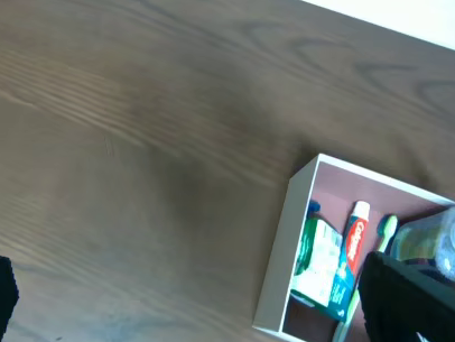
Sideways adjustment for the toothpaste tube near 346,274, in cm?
right by 19.6
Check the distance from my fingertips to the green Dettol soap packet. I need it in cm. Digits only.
36.1
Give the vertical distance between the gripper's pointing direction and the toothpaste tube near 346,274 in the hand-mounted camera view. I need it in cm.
down by 24.8
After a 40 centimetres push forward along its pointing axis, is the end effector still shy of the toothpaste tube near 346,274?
no
